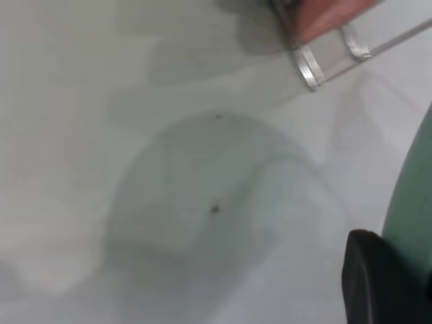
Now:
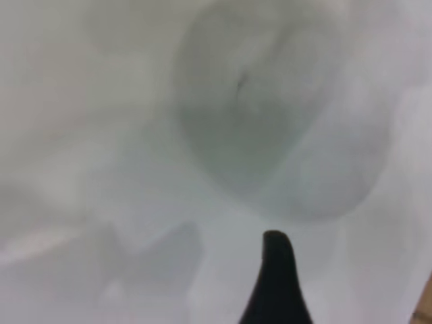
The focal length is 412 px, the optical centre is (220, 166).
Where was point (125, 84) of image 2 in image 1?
[88, 218]
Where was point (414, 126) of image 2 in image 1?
hidden
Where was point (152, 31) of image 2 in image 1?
[122, 165]
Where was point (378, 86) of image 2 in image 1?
[352, 211]
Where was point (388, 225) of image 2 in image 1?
out of view
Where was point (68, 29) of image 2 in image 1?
[36, 167]
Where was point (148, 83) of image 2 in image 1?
[113, 216]
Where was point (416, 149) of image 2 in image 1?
hidden
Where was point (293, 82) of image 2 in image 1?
[263, 209]
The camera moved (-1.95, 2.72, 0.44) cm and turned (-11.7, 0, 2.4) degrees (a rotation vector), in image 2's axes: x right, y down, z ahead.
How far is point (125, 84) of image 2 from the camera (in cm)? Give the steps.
Same point in image 1: (88, 218)
Lens distortion: small
With the camera's turn undone = (88, 218) rotated by (11.7, 0, -2.4) degrees = (89, 139)
Parallax in y = 139 − 84 = 55 px
Pixels from centre = 139 − 166 = -27 px
Depth = (focal length × move down − pixels from centre × move ahead) / parallax = (412 × 2.72 − (-27) × 0.44) / 55 = (1120.64 − (-11.88)) / 55 = 1132.52 / 55 = 20.6 cm
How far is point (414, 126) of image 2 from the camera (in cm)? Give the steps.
Same point in image 1: hidden, so can't triangulate
Estimated depth ≈ 36.8 cm
